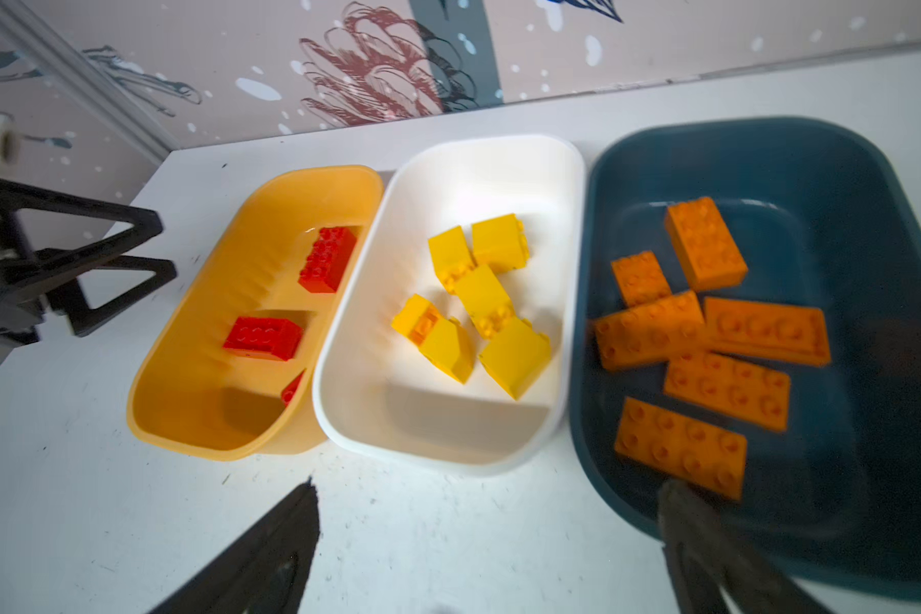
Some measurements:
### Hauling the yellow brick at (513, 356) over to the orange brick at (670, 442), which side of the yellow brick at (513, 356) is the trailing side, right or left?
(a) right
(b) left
(b) left

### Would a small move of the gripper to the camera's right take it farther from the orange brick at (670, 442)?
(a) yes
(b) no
(b) no

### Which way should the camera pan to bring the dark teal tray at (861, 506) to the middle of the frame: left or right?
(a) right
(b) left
(a) right

